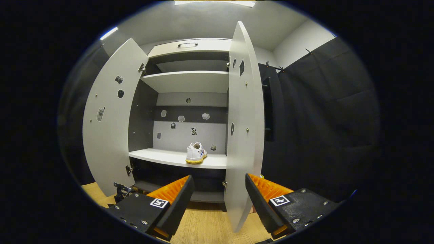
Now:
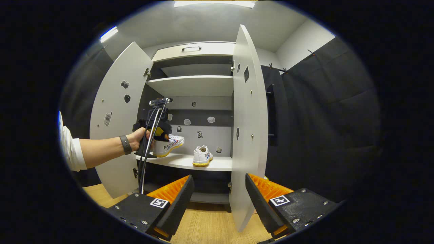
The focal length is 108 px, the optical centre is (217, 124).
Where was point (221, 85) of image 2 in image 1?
[216, 81]
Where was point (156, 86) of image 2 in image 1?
[151, 82]
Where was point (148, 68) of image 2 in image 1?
[143, 63]
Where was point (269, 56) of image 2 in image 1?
[266, 55]
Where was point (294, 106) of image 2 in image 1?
[290, 105]
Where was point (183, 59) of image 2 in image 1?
[179, 55]
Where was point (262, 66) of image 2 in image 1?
[259, 64]
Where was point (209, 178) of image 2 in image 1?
[203, 176]
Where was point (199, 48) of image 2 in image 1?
[195, 44]
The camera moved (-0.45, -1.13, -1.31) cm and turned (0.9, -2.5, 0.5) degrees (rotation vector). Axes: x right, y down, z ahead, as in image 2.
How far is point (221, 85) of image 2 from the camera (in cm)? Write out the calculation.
Same point in image 1: (216, 81)
Lens distortion: too large to triangulate
Estimated depth ≈ 55.2 cm
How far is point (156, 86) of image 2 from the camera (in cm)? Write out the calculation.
Same point in image 1: (151, 82)
Lens distortion: too large to triangulate
Estimated depth ≈ 52.4 cm
